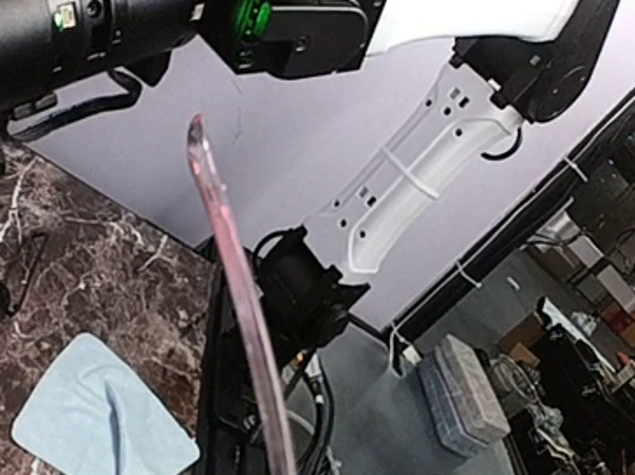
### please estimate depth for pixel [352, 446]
586 mm

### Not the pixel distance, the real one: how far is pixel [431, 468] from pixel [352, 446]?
135 mm

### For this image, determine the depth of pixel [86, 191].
606 mm

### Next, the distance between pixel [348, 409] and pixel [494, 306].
3609 mm

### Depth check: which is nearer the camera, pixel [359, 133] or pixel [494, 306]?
pixel [359, 133]

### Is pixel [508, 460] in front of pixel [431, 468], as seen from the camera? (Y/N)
N

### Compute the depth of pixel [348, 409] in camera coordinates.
634 mm

